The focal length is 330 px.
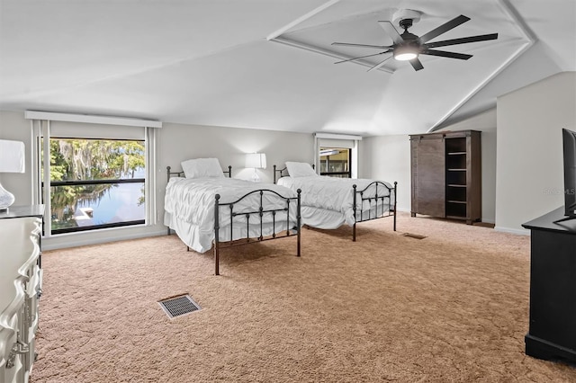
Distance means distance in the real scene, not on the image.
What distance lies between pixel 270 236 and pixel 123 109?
2701mm

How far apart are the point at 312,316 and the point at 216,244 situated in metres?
1.38

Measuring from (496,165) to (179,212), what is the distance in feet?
17.1

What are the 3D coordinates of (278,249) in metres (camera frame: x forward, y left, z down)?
(4.25, 0.12, 0.75)

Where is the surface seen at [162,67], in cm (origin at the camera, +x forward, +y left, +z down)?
(378, 143, -141)

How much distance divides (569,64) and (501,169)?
1648mm

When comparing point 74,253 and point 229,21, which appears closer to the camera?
point 229,21

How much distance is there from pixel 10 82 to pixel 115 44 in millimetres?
1339

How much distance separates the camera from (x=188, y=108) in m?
4.88

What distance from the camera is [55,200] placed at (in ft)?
15.3

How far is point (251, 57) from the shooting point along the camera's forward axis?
3.99m

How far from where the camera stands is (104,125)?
461 centimetres

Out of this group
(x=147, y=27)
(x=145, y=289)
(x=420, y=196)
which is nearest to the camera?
(x=147, y=27)

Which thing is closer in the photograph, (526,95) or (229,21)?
(229,21)

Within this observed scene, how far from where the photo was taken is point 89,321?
2373 millimetres

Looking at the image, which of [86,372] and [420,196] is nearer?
[86,372]

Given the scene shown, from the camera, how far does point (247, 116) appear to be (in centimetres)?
556

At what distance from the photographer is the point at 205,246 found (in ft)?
11.4

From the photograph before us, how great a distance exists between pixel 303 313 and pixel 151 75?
10.5 feet

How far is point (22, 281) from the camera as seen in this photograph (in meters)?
0.96

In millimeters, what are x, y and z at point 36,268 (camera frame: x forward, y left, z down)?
(1334, 1016, 311)

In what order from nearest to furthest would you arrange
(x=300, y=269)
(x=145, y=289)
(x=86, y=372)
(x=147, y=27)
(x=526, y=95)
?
(x=86, y=372) < (x=147, y=27) < (x=145, y=289) < (x=300, y=269) < (x=526, y=95)

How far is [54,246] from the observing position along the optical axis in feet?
14.1
